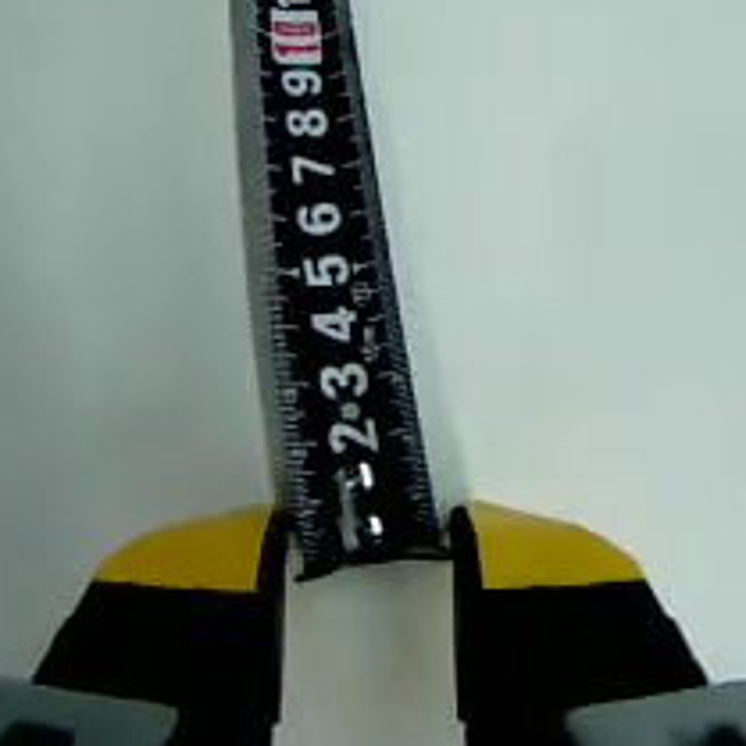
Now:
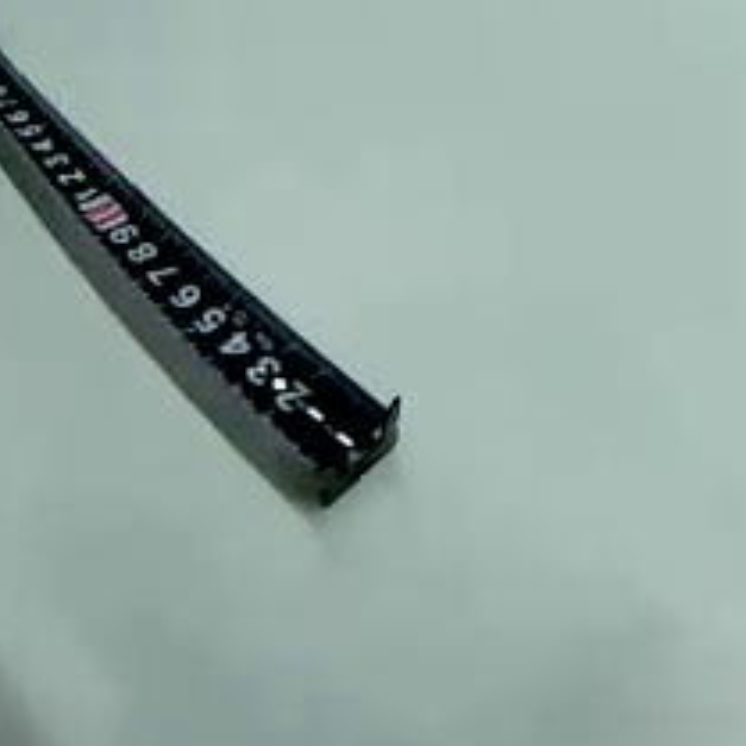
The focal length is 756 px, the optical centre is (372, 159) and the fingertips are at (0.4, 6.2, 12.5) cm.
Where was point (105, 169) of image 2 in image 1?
out of view
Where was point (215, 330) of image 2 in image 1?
[317, 236]
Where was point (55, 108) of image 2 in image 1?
out of view
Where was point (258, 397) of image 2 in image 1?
[306, 355]
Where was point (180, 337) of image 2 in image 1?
[269, 219]
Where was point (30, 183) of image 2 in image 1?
out of view
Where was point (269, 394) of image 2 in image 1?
[321, 358]
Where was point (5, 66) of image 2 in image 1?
out of view
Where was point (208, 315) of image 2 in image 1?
[321, 210]
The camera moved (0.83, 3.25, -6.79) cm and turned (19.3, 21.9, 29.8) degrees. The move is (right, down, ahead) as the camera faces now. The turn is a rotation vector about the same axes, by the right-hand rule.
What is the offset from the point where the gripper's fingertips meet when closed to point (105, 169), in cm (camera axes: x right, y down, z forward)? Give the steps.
Match in image 1: out of view, so can't triangulate
Estimated depth ≈ 21.6 cm
Right of the camera ≈ -8.0 cm
Down from the camera ≈ 0.3 cm
Offset = (right, down, depth) - fingertips = (-8.0, 0.3, 21.6) - (0.4, 6.2, 12.5) = (-8.4, -5.9, 9.1) cm
Would the fingertips close on that exact spot? no
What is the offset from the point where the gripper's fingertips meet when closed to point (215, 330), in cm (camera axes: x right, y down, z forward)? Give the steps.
Match in image 1: (317, 236)
Lens distortion: small
With the camera's turn undone = (317, 236) rotated by (-19.3, -21.9, -29.8) degrees = (125, 633)
Shift in y = 633 - 330 = 303 px
Pixels from centre = 633 - 159 = 474 px
Depth = (focal length · move down - pixels from centre · move ahead) / shift = (756 · 3.25 - 474 · (-6.79)) / 303 = (2457 - (-3218.46)) / 303 = 5675.46 / 303 = 18.7 cm
Right of the camera ≈ -4.0 cm
Down from the camera ≈ 4.4 cm
Offset = (right, down, depth) - fingertips = (-4.0, 4.4, 18.7) - (0.4, 6.2, 12.5) = (-4.4, -1.8, 6.2) cm
Would the fingertips close on that exact spot? no
